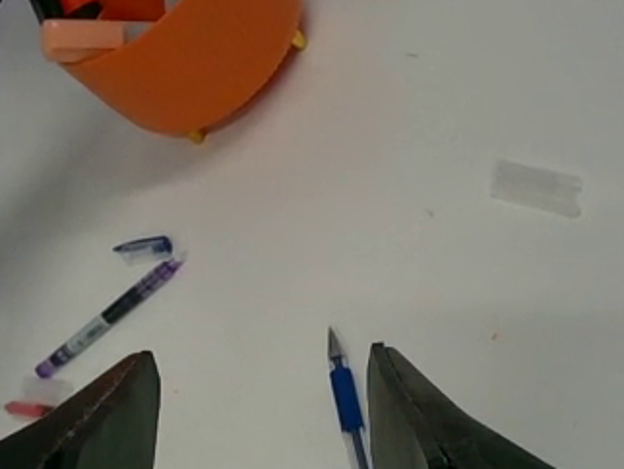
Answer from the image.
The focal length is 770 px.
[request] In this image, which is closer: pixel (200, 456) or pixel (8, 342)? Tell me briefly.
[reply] Pixel (200, 456).
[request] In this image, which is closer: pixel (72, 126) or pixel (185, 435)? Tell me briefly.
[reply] Pixel (185, 435).
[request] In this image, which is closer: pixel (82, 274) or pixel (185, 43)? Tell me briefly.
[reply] Pixel (185, 43).
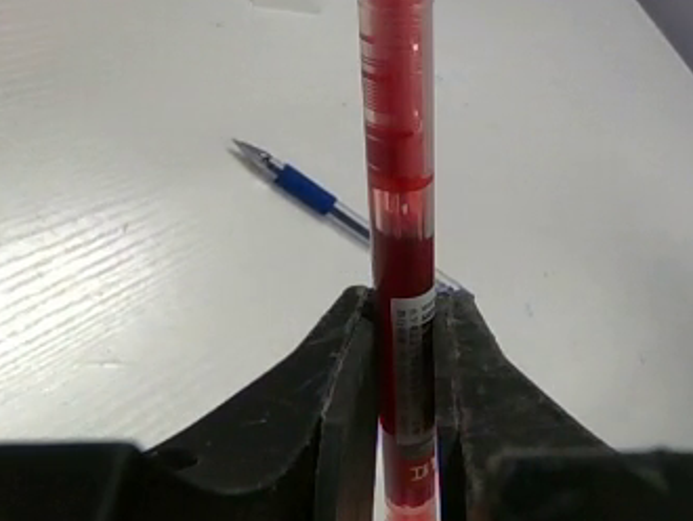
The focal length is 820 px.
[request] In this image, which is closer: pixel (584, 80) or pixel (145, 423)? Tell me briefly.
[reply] Pixel (145, 423).
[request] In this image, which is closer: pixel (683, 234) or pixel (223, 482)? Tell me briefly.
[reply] Pixel (223, 482).
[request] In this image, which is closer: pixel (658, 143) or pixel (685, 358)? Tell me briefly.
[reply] Pixel (685, 358).
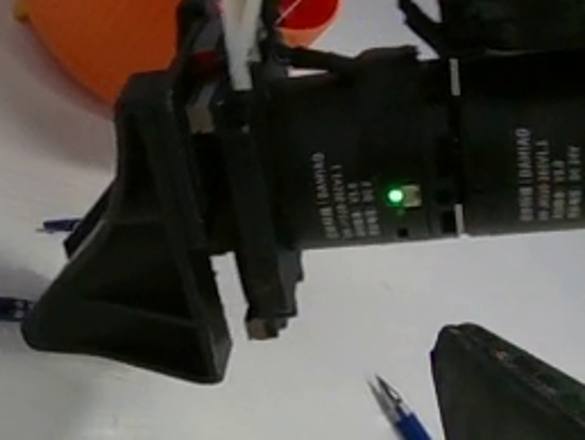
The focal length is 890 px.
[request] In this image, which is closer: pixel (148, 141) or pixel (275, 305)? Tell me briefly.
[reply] Pixel (148, 141).
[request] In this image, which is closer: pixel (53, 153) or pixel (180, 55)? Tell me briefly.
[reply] Pixel (180, 55).
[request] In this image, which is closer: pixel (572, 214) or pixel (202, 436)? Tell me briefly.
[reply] Pixel (572, 214).
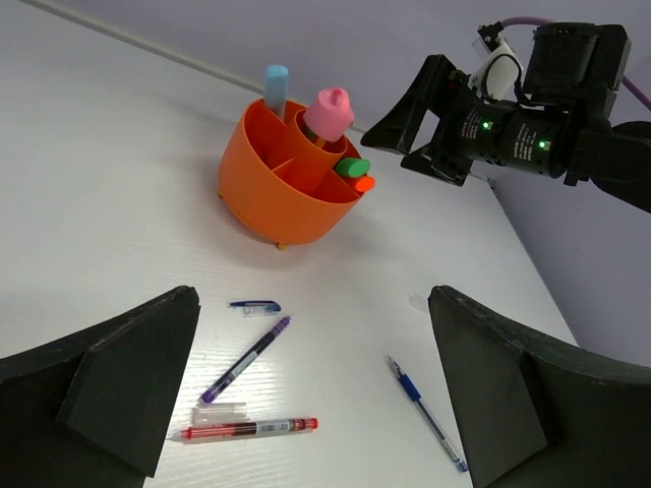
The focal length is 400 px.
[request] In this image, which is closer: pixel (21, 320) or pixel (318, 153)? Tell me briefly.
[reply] Pixel (21, 320).
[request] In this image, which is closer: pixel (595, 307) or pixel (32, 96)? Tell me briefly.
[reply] Pixel (32, 96).
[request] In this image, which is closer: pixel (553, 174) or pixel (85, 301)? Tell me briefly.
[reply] Pixel (85, 301).
